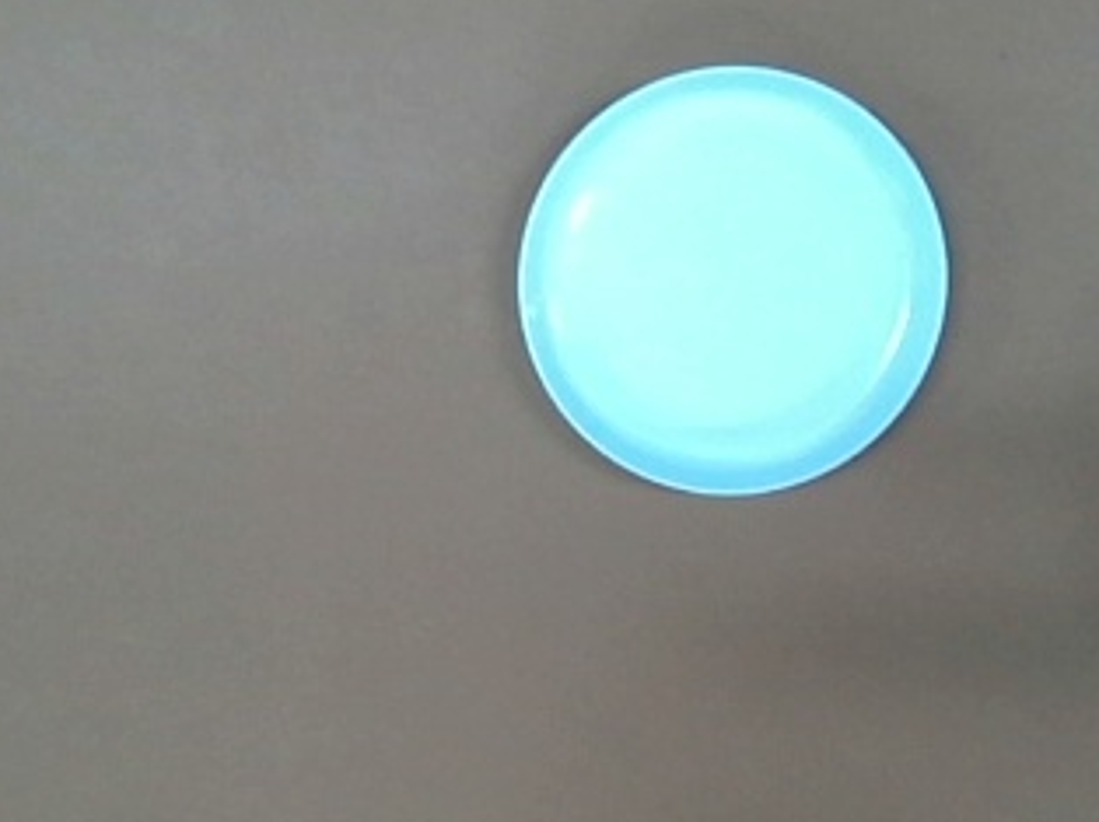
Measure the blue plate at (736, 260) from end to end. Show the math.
Actual size ~ 18.6 cm
Edges: (519, 281), (946, 281)
Apparent size = 946 - 519 = 427 px
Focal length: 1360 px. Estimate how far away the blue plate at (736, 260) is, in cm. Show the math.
Distance from the camera = focal length * actual size / apparent size = 1360 * 18.6 / 427 = 59.2 cm
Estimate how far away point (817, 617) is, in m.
0.630
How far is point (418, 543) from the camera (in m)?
0.635
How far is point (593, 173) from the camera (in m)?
0.594
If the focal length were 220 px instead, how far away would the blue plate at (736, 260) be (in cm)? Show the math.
Distance from the camera = focal length * actual size / apparent size = 220 * 18.6 / 427 = 9.6 cm
